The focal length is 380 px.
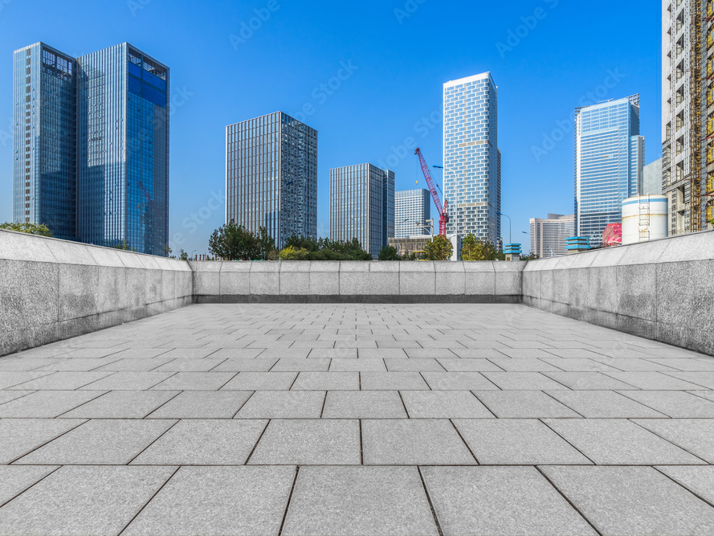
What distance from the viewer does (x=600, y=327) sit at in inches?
343

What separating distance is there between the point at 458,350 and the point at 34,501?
17.6 ft

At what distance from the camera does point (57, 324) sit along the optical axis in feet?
22.4

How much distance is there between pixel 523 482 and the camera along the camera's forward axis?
234 centimetres

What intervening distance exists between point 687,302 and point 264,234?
75.4 metres

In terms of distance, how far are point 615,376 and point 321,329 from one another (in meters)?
5.38

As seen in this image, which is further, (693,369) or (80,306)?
(80,306)

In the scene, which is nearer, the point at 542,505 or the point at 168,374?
the point at 542,505

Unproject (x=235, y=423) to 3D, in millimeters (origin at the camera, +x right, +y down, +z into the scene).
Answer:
(-1027, 1321, 3234)

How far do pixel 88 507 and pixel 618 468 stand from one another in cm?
325

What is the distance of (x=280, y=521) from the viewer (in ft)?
6.49

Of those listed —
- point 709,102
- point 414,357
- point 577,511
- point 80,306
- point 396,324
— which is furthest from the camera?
point 709,102

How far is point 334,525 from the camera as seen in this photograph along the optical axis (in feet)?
6.39

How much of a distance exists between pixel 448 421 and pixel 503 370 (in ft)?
6.65

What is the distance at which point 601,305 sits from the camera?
8882 mm

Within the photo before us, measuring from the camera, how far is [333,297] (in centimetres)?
1483

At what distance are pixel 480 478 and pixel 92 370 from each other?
4892mm

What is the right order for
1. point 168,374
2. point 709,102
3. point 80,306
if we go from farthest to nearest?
1. point 709,102
2. point 80,306
3. point 168,374

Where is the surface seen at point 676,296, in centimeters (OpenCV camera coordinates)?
(537, 49, 639)

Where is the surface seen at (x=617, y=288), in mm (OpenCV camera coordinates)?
(5632, 436, 8242)

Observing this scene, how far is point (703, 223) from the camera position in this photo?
42509 millimetres

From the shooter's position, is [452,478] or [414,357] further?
[414,357]

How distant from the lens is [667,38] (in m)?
51.6
